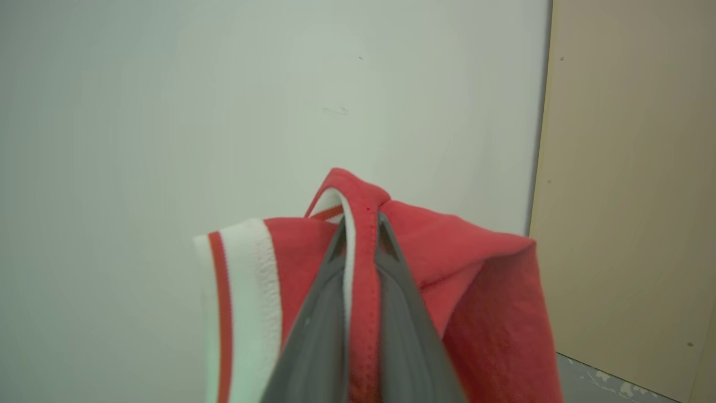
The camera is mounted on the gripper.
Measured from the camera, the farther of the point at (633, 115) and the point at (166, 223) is the point at (633, 115).
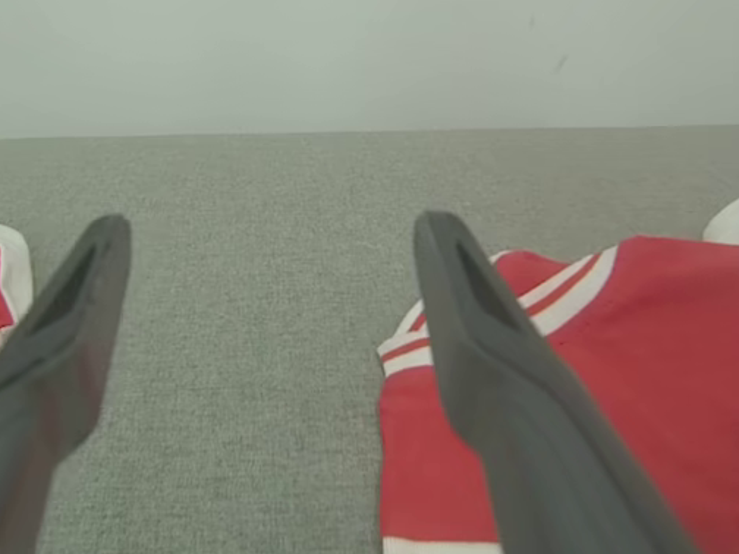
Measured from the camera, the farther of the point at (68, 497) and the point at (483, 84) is the point at (483, 84).
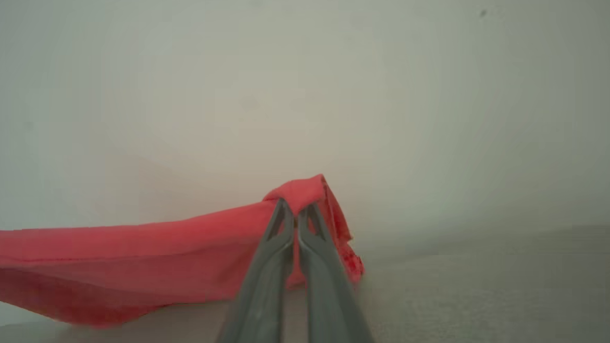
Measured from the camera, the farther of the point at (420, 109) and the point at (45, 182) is the point at (45, 182).
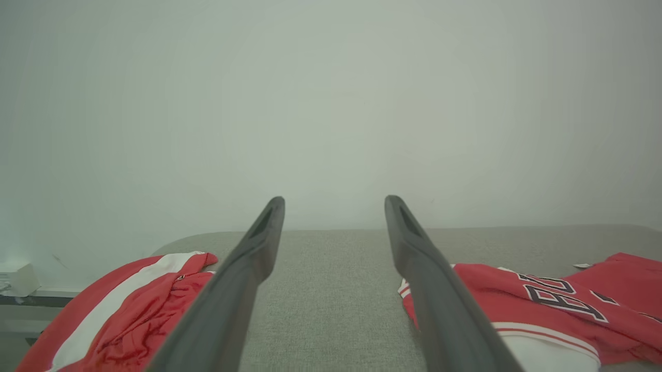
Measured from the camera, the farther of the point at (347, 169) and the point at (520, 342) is the point at (347, 169).
